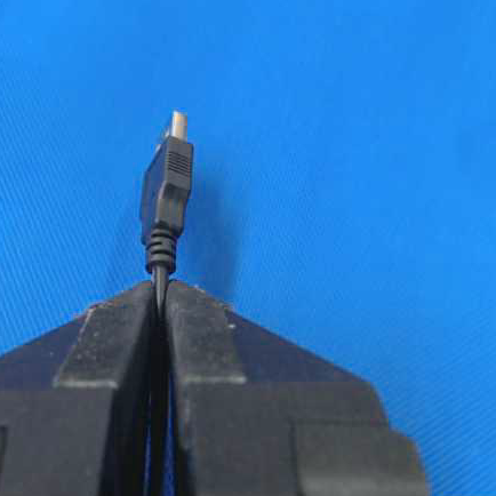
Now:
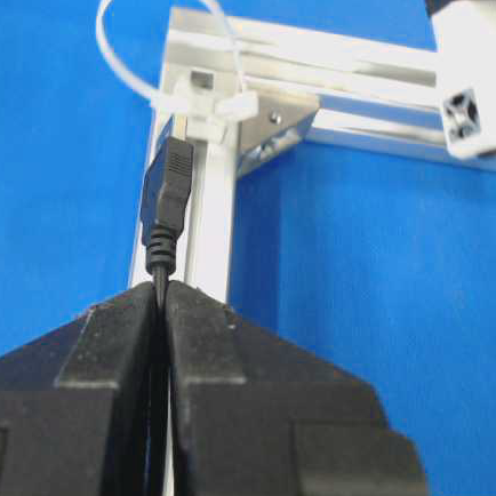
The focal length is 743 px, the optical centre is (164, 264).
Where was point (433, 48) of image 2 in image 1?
out of view
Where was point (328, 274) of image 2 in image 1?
out of view
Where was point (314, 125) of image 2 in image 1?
out of view
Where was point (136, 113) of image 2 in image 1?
out of view
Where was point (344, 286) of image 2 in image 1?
out of view
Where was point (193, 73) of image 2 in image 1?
out of view
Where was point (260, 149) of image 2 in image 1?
out of view
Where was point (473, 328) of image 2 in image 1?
out of view
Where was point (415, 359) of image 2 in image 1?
out of view
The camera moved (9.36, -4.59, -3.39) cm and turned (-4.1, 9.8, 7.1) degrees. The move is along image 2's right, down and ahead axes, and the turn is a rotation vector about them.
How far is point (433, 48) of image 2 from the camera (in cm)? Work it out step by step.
Same point in image 1: out of view, so can't triangulate
Depth ≈ 33.0 cm
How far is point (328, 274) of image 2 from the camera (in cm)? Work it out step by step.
Same point in image 1: out of view, so can't triangulate
Depth ≈ 26.5 cm
